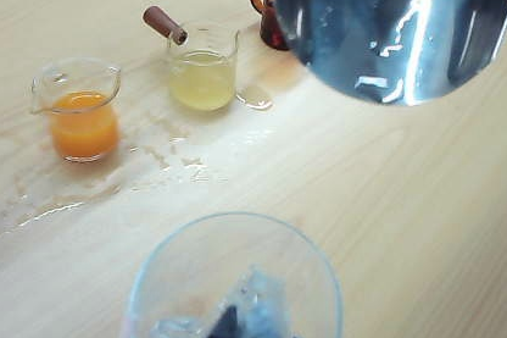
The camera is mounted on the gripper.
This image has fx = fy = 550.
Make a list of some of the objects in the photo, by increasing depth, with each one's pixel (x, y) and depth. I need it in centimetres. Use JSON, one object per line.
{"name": "glass cup with orange liquid", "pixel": [76, 95], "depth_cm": 43.7}
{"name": "glass cup with yellow liquid", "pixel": [202, 67], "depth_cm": 47.5}

